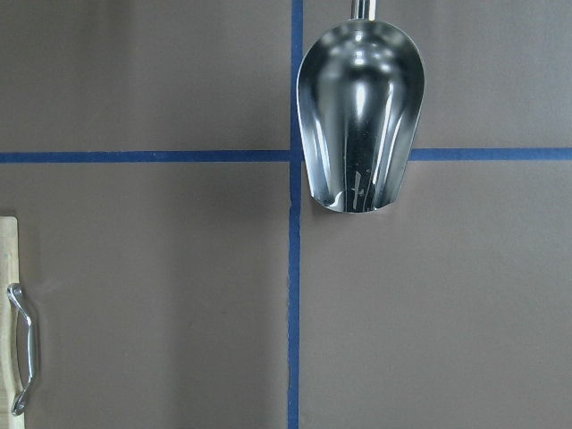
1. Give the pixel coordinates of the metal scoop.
[361, 112]
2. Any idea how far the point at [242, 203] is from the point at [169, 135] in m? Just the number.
0.090
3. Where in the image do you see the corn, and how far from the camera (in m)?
corn not visible
